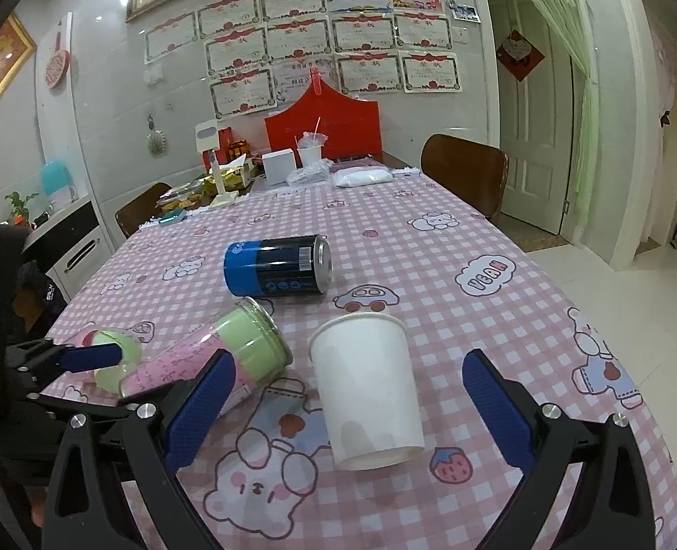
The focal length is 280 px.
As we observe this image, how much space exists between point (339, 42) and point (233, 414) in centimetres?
128.0

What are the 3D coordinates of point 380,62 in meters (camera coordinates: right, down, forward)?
(0.169, -0.899, 0.947)

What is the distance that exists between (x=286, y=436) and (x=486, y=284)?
0.258 m

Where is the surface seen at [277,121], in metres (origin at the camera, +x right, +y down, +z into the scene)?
(-0.222, -0.545, 0.895)

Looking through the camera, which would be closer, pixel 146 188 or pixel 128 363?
pixel 128 363

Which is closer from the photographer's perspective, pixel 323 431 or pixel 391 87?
pixel 323 431

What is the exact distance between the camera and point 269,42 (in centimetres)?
85.6

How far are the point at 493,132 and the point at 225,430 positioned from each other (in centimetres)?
152.7

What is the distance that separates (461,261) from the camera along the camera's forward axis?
1.108ft

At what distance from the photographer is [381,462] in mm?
145

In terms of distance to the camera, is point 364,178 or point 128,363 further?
point 364,178

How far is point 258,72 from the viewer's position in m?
0.929

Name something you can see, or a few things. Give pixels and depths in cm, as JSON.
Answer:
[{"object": "pink checked tablecloth", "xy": [464, 267], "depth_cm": 32.5}, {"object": "white paper cup", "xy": [366, 389], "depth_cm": 14.8}, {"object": "blue-and-black can", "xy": [278, 267], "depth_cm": 29.0}]

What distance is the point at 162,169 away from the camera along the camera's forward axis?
109.3cm

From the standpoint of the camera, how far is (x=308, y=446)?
0.577 ft

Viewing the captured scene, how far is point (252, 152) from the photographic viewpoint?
1.117 meters

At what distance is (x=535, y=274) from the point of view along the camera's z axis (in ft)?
0.945

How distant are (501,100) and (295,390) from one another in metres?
2.376
